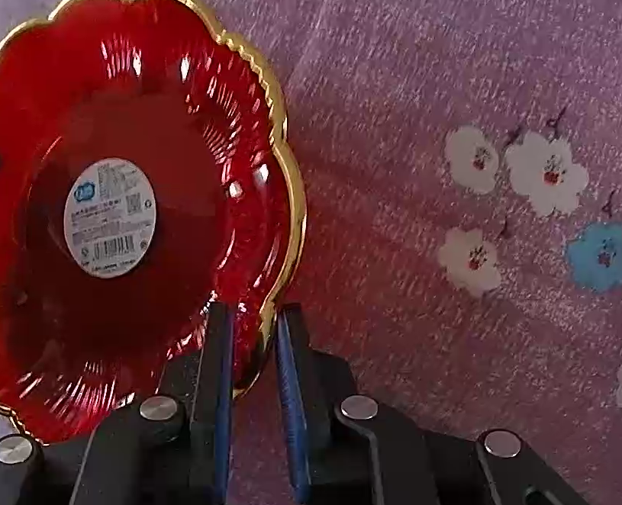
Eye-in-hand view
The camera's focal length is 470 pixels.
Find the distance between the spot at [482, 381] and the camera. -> 12.9 cm
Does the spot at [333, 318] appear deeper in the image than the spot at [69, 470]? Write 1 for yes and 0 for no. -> 1
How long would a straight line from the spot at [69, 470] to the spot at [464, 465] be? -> 6.7 cm
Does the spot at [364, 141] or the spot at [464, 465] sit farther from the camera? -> The spot at [364, 141]
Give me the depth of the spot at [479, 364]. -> 12.9 cm
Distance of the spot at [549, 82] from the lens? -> 12.5 cm
